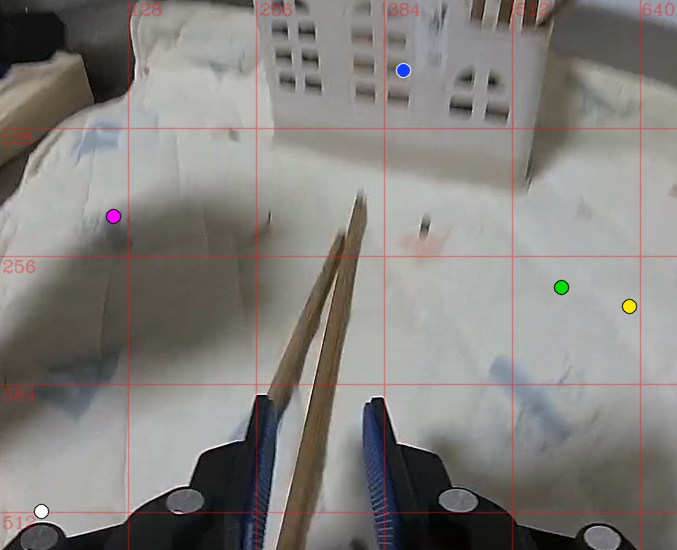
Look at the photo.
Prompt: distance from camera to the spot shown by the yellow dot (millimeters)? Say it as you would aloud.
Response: Two hundred seventeen millimetres

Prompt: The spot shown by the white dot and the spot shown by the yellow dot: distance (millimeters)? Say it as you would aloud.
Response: Two hundred eighty-nine millimetres

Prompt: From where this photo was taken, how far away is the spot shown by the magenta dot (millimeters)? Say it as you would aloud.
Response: Two hundred ninety-eight millimetres

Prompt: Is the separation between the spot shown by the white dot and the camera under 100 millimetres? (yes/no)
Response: No

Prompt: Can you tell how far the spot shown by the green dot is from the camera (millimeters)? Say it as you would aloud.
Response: Two hundred thirty millimetres

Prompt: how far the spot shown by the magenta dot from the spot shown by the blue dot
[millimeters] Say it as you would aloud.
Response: Two hundred nine millimetres

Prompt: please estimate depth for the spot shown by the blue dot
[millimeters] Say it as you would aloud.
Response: Two hundred seventy millimetres

